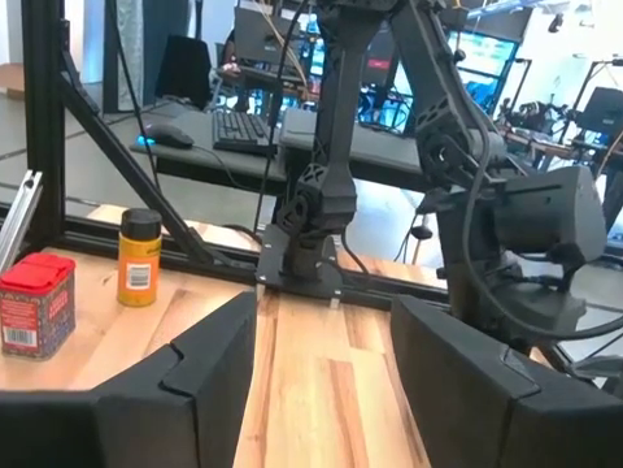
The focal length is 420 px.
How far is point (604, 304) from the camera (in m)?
2.985
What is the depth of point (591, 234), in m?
0.329
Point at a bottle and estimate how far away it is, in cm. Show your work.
Position in the image: (138, 258)
Opposite edges: (135, 306), (142, 209)
Size in the image = √((142 - 135)² + (306 - 209)²) = 97 px
Real size ≈ 11.7 cm
Depth = focal length · real size / size in the image = 420 · 11.7 / 97 = 50.7 cm
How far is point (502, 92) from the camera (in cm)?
443.3
